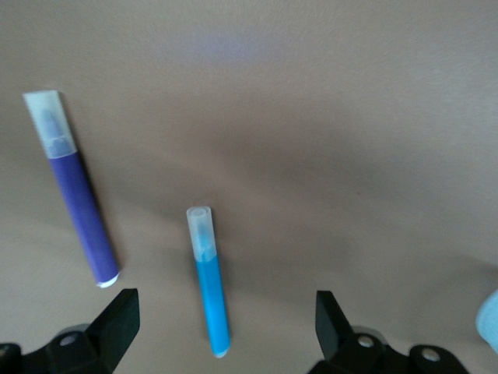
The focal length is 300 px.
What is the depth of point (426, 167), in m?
0.184
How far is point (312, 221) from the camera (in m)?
0.200
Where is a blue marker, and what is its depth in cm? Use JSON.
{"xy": [43, 104], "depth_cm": 16.1}
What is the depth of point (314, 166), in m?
0.184
